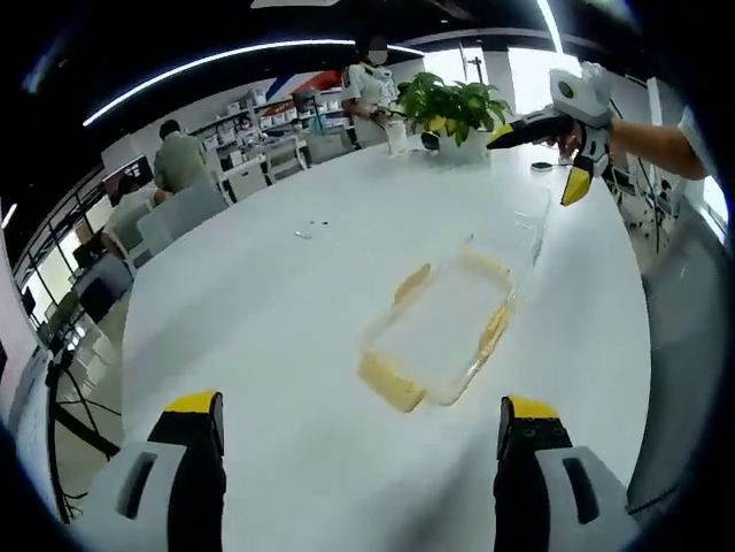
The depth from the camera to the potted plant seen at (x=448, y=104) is 54.4 cm.
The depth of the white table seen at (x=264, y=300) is 32.5 cm.
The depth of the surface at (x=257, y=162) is 243.4 cm.
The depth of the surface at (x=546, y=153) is 78.3 cm.
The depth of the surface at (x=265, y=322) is 29.0 cm.
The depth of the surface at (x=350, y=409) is 18.8 cm.
